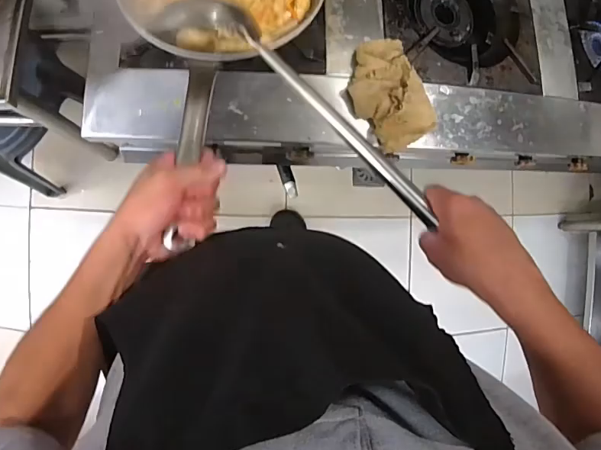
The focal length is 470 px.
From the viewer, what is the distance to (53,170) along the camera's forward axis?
4.192 ft

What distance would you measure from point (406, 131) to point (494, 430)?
491 mm

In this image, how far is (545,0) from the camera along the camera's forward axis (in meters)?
0.729

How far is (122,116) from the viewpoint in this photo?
24.74 inches

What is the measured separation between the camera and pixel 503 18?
0.713 m

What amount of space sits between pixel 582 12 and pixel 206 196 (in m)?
0.873

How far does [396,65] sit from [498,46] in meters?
0.223

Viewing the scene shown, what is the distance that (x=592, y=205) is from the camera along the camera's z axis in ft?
5.463

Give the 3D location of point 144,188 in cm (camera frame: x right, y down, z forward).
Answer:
(-14.4, -3.2, 41.5)

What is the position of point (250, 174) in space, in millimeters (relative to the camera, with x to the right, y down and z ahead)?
(-151, -152, 1409)

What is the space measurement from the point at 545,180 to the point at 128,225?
1630mm

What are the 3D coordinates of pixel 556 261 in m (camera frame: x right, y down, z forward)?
(1.005, 0.174, 1.654)

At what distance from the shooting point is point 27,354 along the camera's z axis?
1.204ft

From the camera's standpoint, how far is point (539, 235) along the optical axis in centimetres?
164.3

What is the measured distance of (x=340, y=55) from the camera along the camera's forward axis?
666 millimetres

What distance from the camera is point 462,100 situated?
0.705 meters
